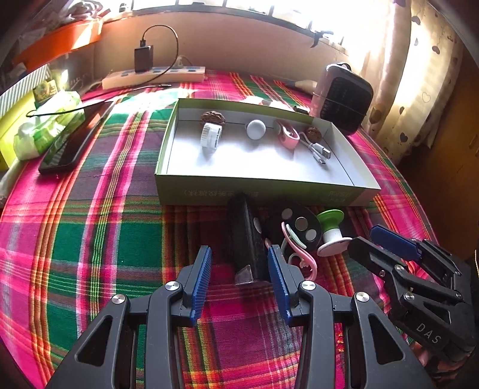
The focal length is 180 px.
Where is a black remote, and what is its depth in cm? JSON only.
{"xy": [246, 242], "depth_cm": 12.2}
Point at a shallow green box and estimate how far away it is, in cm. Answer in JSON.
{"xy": [263, 196], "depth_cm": 15.3}
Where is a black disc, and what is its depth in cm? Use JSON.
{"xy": [296, 226], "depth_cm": 13.8}
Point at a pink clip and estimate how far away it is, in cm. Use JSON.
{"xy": [311, 262], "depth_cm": 11.8}
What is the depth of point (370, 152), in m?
0.321
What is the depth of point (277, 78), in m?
0.492
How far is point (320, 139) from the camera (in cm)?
24.7
